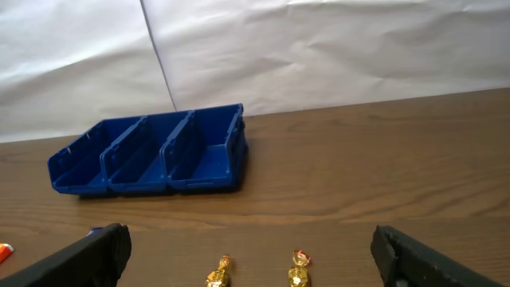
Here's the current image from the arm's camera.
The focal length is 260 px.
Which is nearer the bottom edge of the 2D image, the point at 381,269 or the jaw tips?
the point at 381,269
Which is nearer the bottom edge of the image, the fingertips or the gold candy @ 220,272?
the gold candy @ 220,272
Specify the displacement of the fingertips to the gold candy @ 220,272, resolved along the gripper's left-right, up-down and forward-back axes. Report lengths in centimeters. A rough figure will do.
left by 4 cm, down by 16 cm, forward by 10 cm
